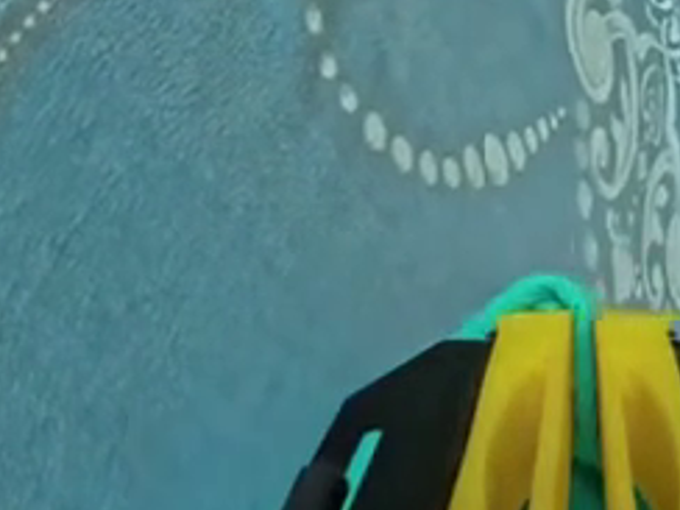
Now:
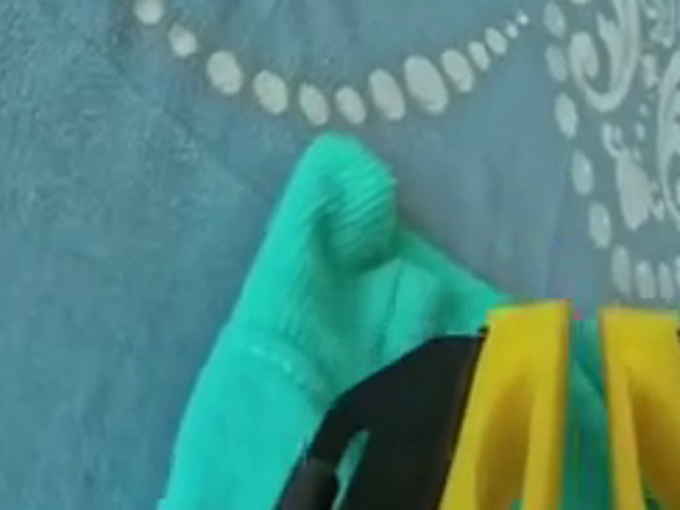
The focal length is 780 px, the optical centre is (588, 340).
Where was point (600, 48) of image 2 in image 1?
[610, 143]
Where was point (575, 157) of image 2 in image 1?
[587, 236]
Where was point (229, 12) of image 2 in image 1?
[380, 79]
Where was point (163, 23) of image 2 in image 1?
[336, 80]
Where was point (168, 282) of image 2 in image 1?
[325, 302]
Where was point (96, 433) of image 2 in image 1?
[267, 422]
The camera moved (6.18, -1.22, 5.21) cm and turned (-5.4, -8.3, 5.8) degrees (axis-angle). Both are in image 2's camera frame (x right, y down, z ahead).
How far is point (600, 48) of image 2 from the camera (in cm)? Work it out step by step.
Match in image 1: (610, 143)
Lens distortion: too large to triangulate
Depth by eye: about 41.4 cm
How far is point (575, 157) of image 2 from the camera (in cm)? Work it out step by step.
Match in image 1: (587, 236)
Lens distortion: small
Without the rotation = (587, 236) rotated by (5.4, 8.3, -5.8) degrees = (687, 153)
Disparity in x = 687 - 575 = 112 px
Pixels from centre = 687 - 588 = 99 px
Depth = (focal length * move right - pixels from centre * move ahead) / disparity = (780 * 6.18 - 99 * 5.21) / 112 = (4820.4 - 515.79) / 112 = 4304.61 / 112 = 38.4 cm
